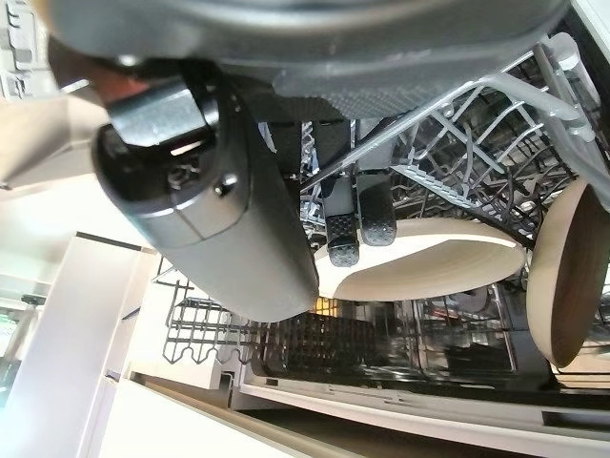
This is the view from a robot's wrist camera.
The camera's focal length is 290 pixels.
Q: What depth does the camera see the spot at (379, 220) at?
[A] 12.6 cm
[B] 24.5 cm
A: A
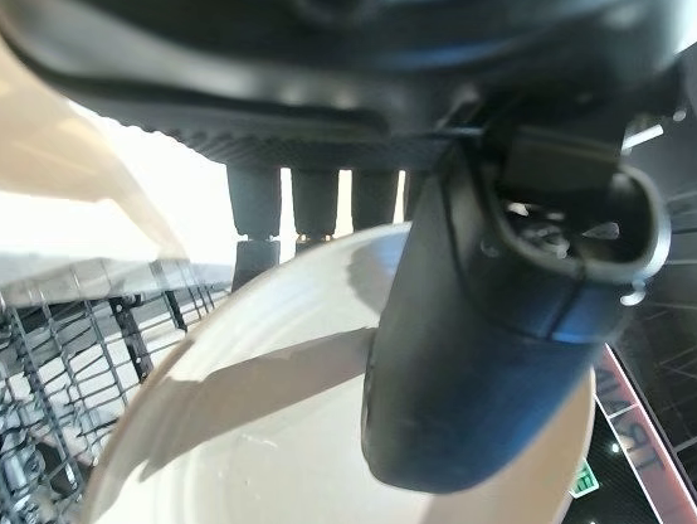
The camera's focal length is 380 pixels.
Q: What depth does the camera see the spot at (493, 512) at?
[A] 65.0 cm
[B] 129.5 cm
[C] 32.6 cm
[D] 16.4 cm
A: D
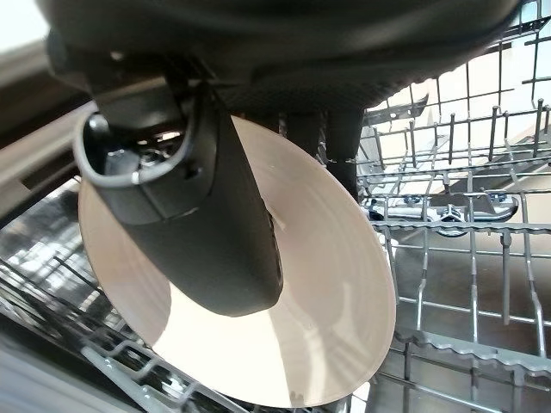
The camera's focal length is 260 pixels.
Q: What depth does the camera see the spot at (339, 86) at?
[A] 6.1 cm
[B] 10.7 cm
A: A
